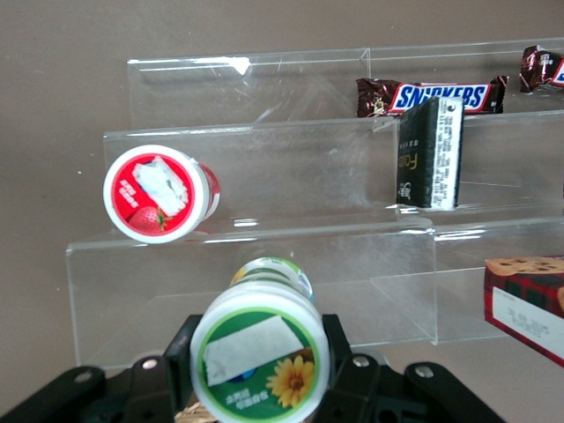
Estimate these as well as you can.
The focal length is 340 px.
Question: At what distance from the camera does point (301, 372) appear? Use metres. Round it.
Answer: 0.12 metres

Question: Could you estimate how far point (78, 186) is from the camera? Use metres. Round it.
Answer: 0.35 metres

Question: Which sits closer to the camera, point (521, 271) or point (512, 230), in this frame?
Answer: point (521, 271)

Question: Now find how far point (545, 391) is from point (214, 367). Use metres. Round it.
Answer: 0.44 metres

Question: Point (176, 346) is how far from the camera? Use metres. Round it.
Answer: 0.12 metres

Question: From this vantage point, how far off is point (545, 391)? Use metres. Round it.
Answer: 0.39 metres

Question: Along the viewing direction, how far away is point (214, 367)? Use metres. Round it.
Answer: 0.12 metres

